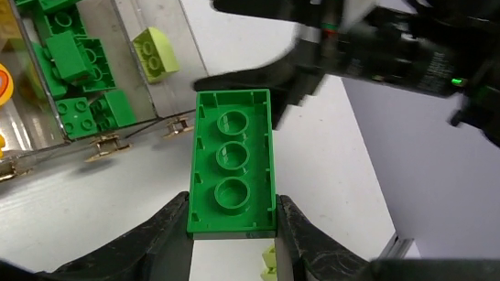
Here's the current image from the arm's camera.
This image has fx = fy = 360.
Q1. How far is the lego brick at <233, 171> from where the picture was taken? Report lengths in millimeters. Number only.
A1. 137

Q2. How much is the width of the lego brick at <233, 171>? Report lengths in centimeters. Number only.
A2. 3.2

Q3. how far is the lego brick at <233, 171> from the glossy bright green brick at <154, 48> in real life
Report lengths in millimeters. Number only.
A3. 269

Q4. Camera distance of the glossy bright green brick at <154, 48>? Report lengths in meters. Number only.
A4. 0.362

